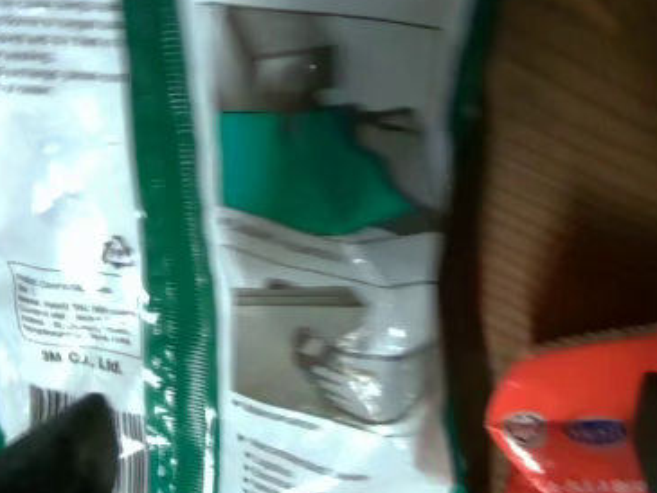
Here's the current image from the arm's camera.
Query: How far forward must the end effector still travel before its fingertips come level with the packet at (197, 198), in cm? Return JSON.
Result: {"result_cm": 3.6}
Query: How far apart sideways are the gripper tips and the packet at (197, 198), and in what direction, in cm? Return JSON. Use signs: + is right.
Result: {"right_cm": -3.3}
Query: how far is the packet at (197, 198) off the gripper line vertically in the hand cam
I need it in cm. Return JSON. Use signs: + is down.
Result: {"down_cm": -2.7}
